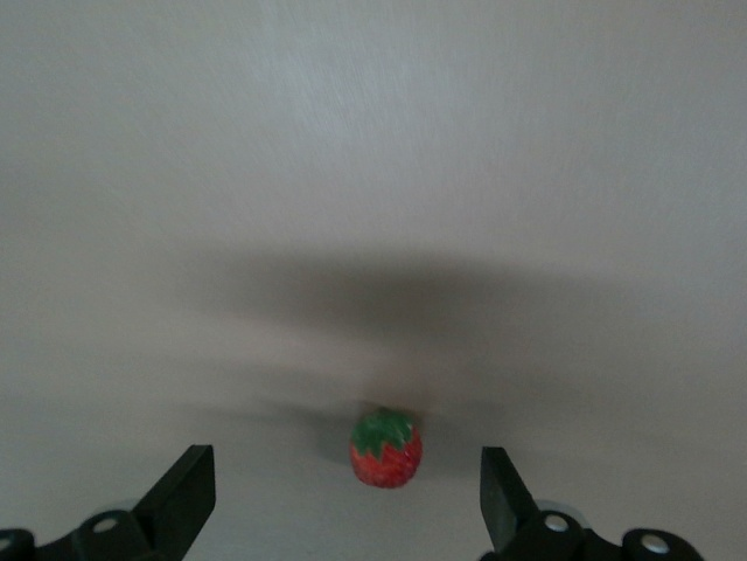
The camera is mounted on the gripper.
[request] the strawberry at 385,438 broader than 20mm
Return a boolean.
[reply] true
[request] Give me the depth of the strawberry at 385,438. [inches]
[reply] 7.5in
